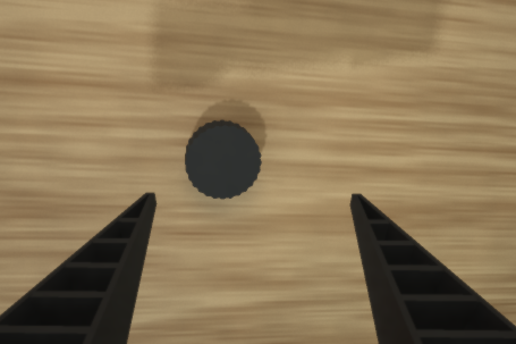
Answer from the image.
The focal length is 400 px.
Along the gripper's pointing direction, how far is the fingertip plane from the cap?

About 4.1cm, forward only.

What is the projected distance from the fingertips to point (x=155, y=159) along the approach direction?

Approximately 4.8cm.

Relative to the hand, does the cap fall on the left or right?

Left, I think.

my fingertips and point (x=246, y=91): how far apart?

6.8cm, roughly.

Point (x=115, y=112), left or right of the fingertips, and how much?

Around 6.5cm left.

